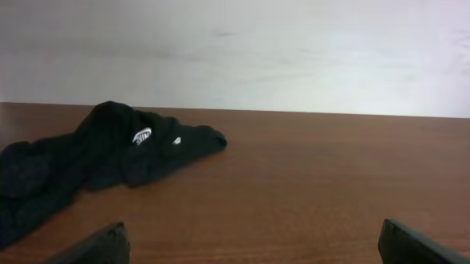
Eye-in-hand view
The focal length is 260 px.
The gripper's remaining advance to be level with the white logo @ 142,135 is 31.7 cm.
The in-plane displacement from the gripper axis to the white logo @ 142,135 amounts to 18.7 cm to the left and 10.5 cm down.
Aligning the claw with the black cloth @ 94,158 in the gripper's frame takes 23.6 cm to the left and 11.4 cm down.
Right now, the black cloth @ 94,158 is 36.7 cm from the gripper tips.
